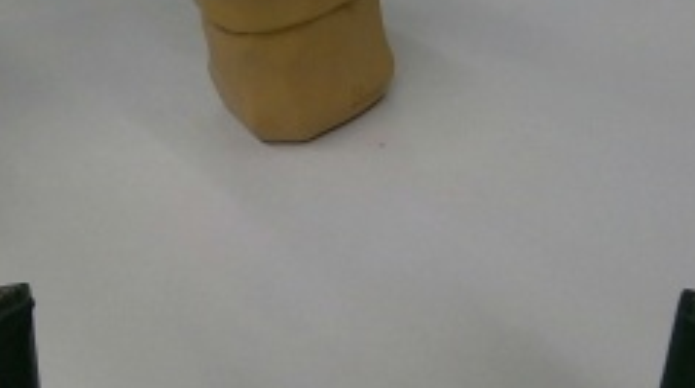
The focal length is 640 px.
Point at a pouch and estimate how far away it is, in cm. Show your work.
Location: (299, 30)
Endpoints: (209, 43), (379, 1)
Apparent size = sqrt((379 - 209)^2 + (43 - 1)^2) = 175 px
Real size: about 7.3 cm
Distance from the camera = focal length * real size / apparent size = 640 * 7.3 / 175 = 26.7 cm
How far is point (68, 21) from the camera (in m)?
0.396
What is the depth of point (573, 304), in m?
0.215
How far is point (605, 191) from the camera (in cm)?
24.7
